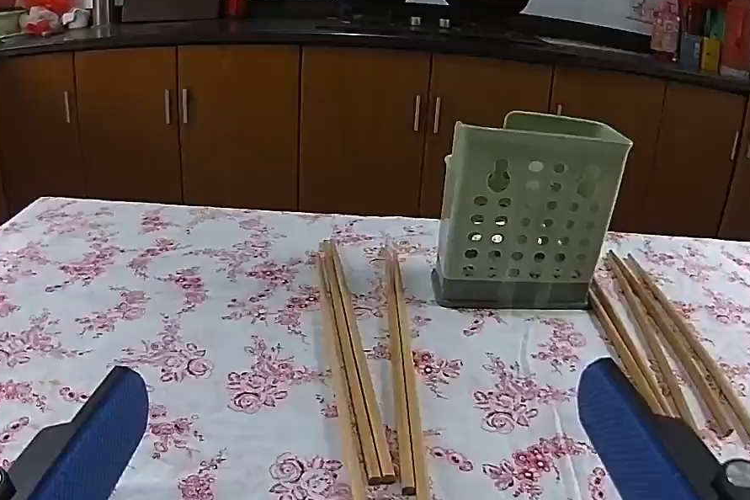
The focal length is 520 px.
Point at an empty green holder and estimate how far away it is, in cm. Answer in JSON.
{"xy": [524, 210], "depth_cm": 35.6}
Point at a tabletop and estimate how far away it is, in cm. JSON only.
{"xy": [112, 311], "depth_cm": 34.5}
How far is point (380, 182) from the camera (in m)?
1.566
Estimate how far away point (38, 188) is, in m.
1.572
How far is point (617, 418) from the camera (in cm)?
9.0
